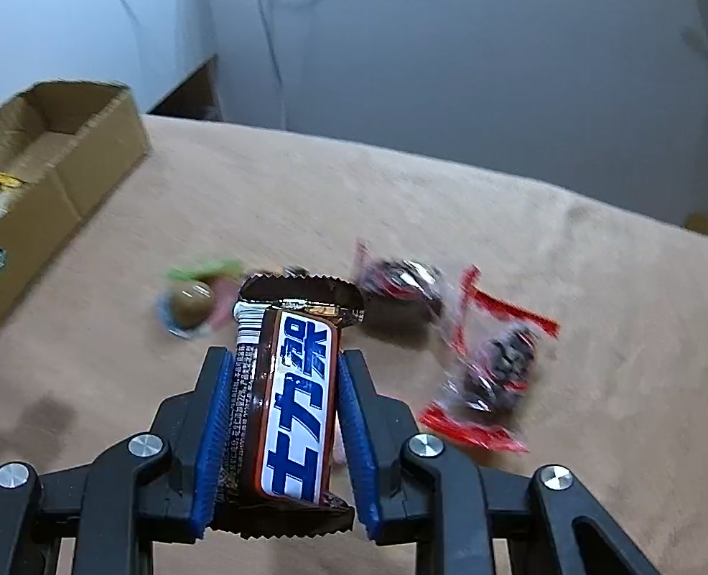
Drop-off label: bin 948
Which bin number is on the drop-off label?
Bin 948
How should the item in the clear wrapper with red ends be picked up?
Grip it gently around the middle so the thin wrapper doesn't tear.
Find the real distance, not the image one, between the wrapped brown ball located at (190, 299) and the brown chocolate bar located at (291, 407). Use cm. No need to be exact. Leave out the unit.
15
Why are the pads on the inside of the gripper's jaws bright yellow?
They aren't yellow; the pads on the inside of the jaws are blue.
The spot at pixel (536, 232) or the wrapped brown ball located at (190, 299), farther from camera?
spot at pixel (536, 232)
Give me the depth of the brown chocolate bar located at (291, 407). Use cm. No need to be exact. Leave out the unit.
11
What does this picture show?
A gripper with two dark jaws holds a brown-wrapped bar above a tan surface, with other wrapped items behind it and an open cardboard box on the left.
